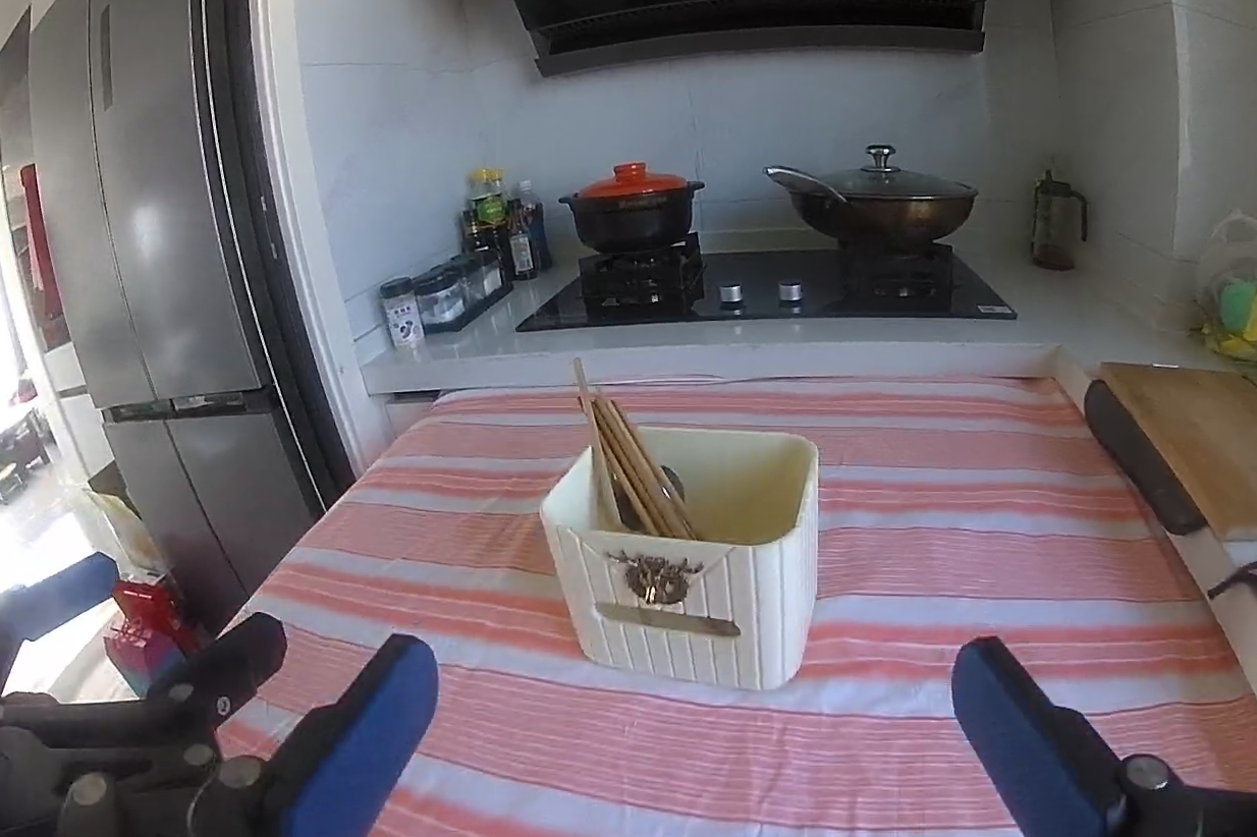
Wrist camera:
Compare the depth of the wok at column 870, row 202 and the metal spoon at column 671, row 483; which is closer to the camera? Answer: the metal spoon
Ignore everything else; how wide is the red-lidded pot at column 633, row 214? Measure in centimetres. A rough figure will do. Answer: 21 centimetres
Which is nearer to the camera, would you say: the red-lidded pot at column 633, row 214 or the wooden cutting board at column 1232, row 451? Answer: the wooden cutting board
